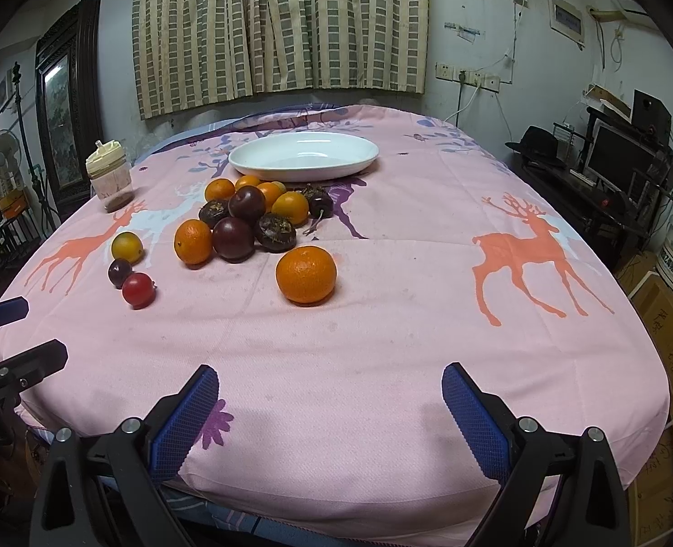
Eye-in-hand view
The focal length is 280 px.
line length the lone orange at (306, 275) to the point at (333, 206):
14.2 centimetres.
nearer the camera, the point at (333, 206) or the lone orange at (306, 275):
The lone orange at (306, 275).
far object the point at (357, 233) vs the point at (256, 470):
The point at (357, 233).
